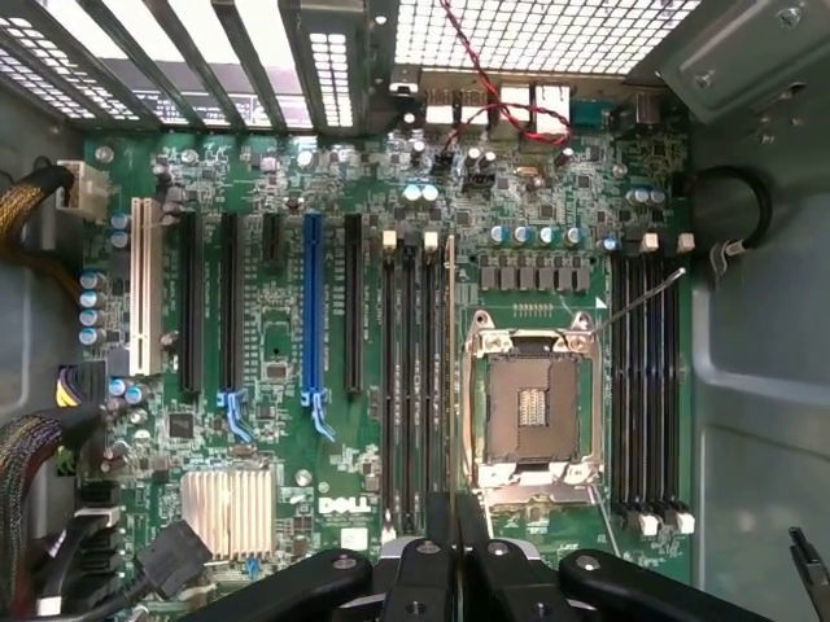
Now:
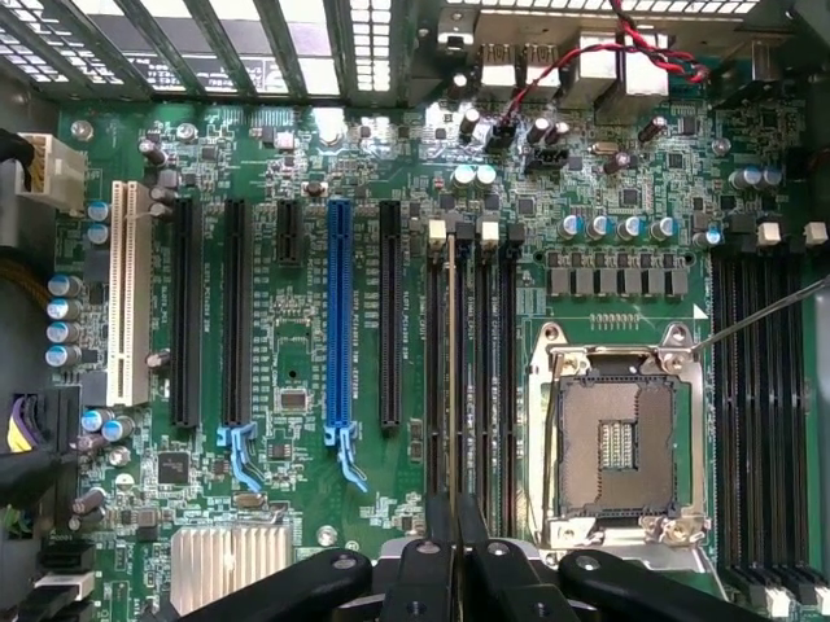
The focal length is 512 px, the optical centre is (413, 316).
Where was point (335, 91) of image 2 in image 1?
[309, 124]
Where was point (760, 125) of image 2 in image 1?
[652, 153]
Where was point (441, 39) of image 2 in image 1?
[392, 88]
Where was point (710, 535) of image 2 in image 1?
[605, 477]
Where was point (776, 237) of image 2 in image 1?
[655, 245]
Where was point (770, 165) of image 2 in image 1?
[659, 185]
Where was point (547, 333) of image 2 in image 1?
[479, 319]
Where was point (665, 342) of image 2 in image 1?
[573, 327]
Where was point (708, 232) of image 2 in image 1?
[607, 240]
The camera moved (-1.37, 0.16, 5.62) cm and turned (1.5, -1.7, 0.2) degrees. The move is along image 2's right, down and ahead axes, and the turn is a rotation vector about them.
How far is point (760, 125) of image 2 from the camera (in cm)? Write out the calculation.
In image 1: (652, 153)
Lens distortion: small
With the camera's turn undone = (652, 153) rotated by (-1.5, 1.7, -0.2) degrees = (668, 165)
Shift in x = 668 - 760 = -92 px
Pixels from centre = 668 - 413 = 255 px
Depth = (focal length · move right - pixels from centre · move ahead) / shift = (512 · (-1.37) - 255 · 5.62) / (-92) = (-701.44 - 1433.1) / (-92) = -2134.54 / (-92) = 23.2 cm
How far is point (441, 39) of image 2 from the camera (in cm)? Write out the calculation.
In image 1: (392, 88)
Lens distortion: small
With the camera's turn undone = (392, 88) rotated by (-1.5, 1.7, -0.2) degrees = (407, 104)
Shift in y = 104 - 39 = 65 px
Pixels from centre = 104 - 316 = -212 px
Depth = (focal length · move down - pixels from centre · move ahead) / shift = (512 · 0.16 - (-212) · 5.62) / 65 = (81.92 - (-1191.44)) / 65 = 1273.36 / 65 = 19.6 cm
